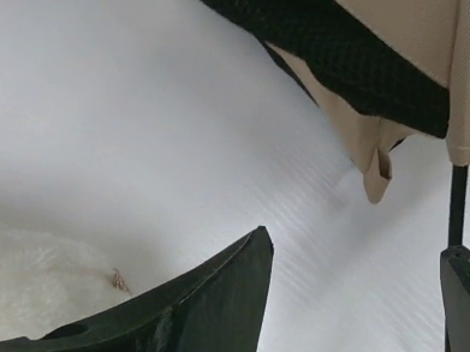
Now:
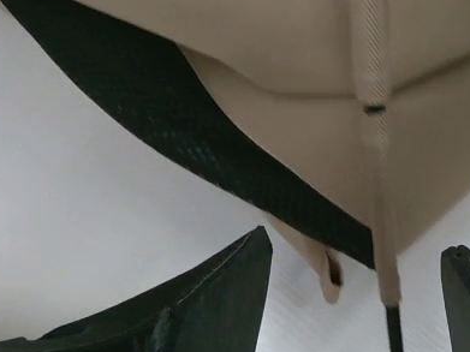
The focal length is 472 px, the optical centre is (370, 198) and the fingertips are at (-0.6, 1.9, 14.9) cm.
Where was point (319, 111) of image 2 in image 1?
out of view
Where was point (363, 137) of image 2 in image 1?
out of view
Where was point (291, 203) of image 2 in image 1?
[361, 65]
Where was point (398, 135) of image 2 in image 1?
out of view
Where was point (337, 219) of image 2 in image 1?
[411, 81]
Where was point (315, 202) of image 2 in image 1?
[390, 64]
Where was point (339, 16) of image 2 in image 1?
out of view
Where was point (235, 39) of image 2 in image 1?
out of view
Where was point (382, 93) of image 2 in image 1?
out of view
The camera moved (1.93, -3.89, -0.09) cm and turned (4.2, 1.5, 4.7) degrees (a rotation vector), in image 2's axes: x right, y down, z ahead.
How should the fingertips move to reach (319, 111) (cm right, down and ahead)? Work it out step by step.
Match in image 1: out of view, so can't triangulate
Estimated depth: about 15.6 cm
Right of the camera = (x - centre x) * depth / focal length = (319 - 370) * 15.6 / 472 = -1.7 cm
Down from the camera = (y - centre y) * depth / focal length = (111 - 198) * 15.6 / 472 = -2.9 cm
Offset = (right, down, depth) - fingertips = (-1.7, -2.9, 15.6) - (-0.6, 1.9, 14.9) = (-1.1, -4.8, 0.7) cm
Would the fingertips close on that exact spot? no
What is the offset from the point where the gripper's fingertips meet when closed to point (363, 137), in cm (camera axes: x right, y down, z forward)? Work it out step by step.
Match in image 1: out of view, so can't triangulate
Estimated depth: about 14.8 cm
Right of the camera = (x - centre x) * depth / focal length = (363 - 370) * 14.8 / 472 = -0.2 cm
Down from the camera = (y - centre y) * depth / focal length = (137 - 198) * 14.8 / 472 = -1.9 cm
Offset = (right, down, depth) - fingertips = (-0.2, -1.9, 14.8) - (-0.6, 1.9, 14.9) = (0.4, -3.8, -0.1) cm
Would the fingertips close on that exact spot? no
